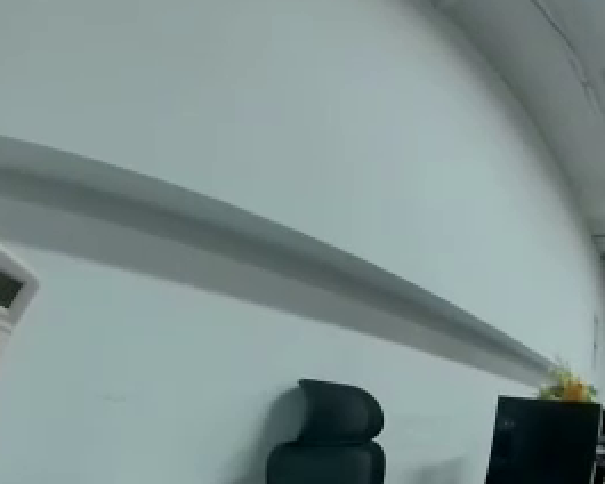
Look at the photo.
Operator: Please estimate how far pixel (448, 359) lies from pixel (167, 297). (in m) Leave out the unit.
Robot: 1.259
Operator: Tell me how far into the scene pixel (103, 309) sits, measured from the camera. (in m) Leave out the unit.
Robot: 0.626
Operator: Can you estimate how far pixel (33, 163) is from pixel (423, 71)? (in m) Leave out the unit.
Robot: 1.434
Operator: What's the distance from my viewpoint to pixel (33, 163)? (in m) Leave out the unit.
Robot: 0.536
Operator: i need the depth for pixel (423, 71)
(in m) Leave out the unit.
Robot: 1.435
Operator: From the camera's point of view, which is nearer: pixel (320, 450) or pixel (448, 359)?
Robot: pixel (320, 450)
Operator: Estimate how far from the lens pixel (339, 71) is. (in m) Leave out the unit.
Robot: 1.050
Operator: How far back from the lens is pixel (167, 297)? (in m) Leave out the unit.
Robot: 0.725
